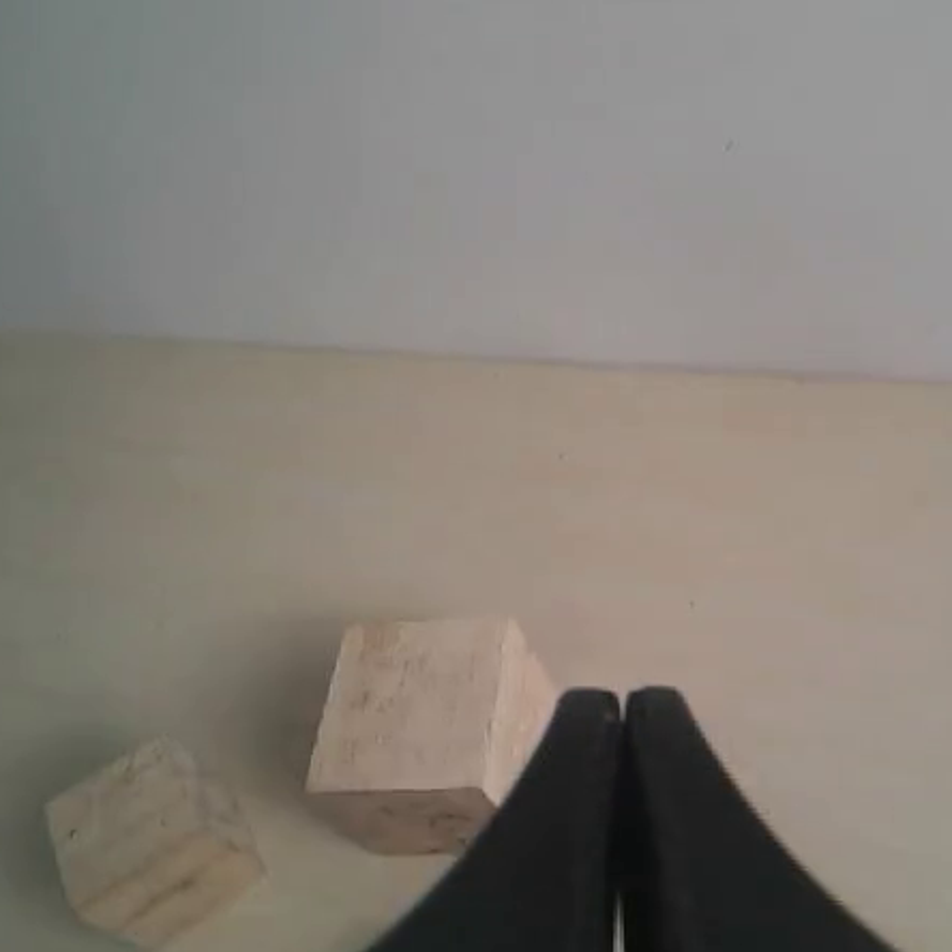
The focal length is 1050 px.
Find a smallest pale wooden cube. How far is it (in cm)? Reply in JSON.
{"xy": [155, 848], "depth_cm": 43.5}
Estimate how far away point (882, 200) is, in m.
0.527
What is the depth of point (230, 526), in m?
0.643
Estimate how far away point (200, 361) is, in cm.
74.7
